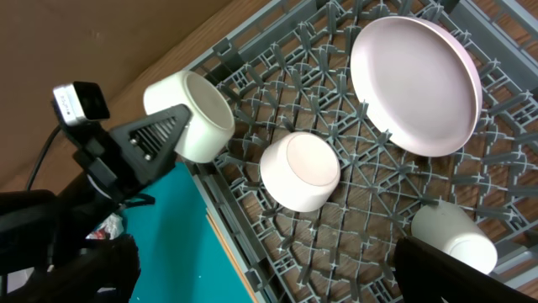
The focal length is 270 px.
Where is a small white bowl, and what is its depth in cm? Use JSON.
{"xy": [299, 165], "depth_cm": 36.8}
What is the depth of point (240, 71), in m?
0.51
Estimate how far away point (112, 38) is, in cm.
49.4
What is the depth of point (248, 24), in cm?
43.4
